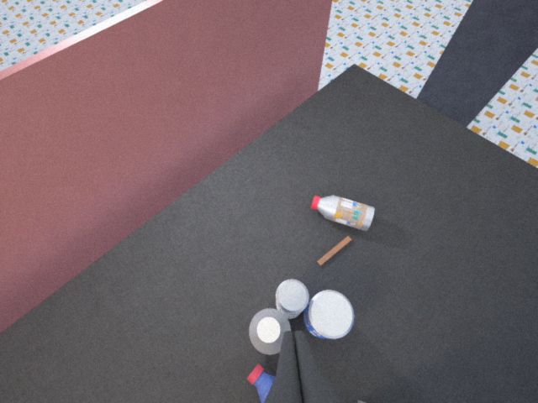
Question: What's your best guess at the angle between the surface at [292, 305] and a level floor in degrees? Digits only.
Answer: 0

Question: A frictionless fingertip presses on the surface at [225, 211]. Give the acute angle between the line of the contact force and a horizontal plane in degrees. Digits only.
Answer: 90

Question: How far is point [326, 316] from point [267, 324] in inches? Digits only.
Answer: 5.1

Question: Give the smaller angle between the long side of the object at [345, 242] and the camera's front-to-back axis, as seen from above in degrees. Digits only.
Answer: 56

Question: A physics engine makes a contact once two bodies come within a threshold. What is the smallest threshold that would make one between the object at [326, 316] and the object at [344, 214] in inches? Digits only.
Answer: 6.4

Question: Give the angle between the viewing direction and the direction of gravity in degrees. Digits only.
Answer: 27

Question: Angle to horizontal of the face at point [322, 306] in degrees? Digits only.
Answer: 0

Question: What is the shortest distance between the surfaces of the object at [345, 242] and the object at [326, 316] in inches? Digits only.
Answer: 2.6

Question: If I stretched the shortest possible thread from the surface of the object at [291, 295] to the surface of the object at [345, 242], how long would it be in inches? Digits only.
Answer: 3.0

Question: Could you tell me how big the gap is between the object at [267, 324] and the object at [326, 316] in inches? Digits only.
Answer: 1.4

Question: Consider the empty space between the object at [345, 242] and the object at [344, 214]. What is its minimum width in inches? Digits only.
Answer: 0.9

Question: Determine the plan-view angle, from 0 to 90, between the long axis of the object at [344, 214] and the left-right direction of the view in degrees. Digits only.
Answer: 20

